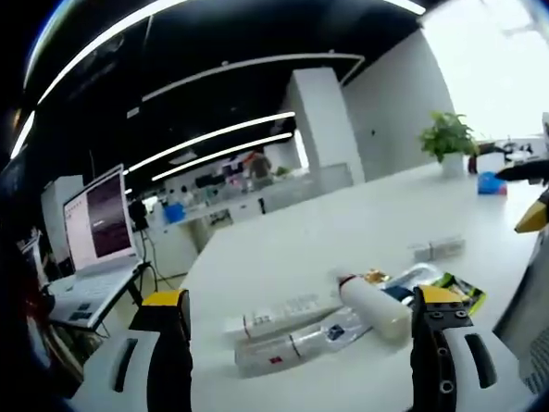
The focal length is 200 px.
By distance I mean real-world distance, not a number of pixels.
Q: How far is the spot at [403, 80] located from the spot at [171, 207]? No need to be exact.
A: Approximately 376 cm.
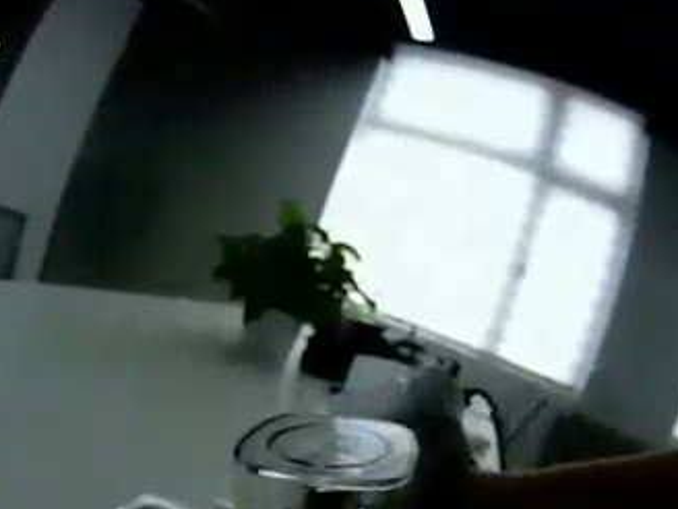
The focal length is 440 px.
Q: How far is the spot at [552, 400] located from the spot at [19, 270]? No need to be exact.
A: Approximately 321 cm.
